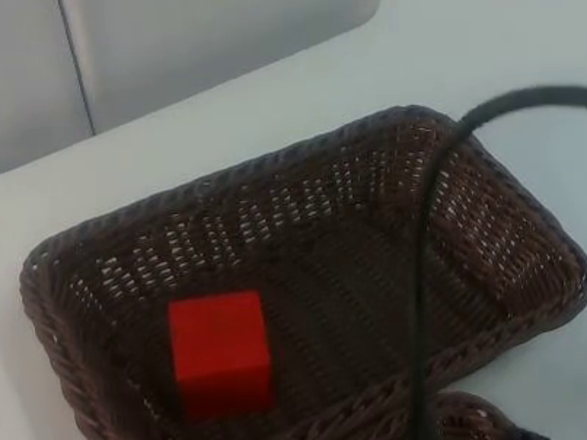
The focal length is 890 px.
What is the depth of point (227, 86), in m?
0.71
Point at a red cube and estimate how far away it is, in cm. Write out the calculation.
Location: (222, 353)
Edges: (214, 296), (229, 416)
Apparent span = √((229 − 214)² + (416 − 296)²) = 121 px
Physical span ≈ 6.8 cm
Depth = focal length × physical span / apparent span = 890 × 6.8 / 121 = 50.0 cm
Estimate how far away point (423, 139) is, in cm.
59.1
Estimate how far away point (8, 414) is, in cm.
51.5
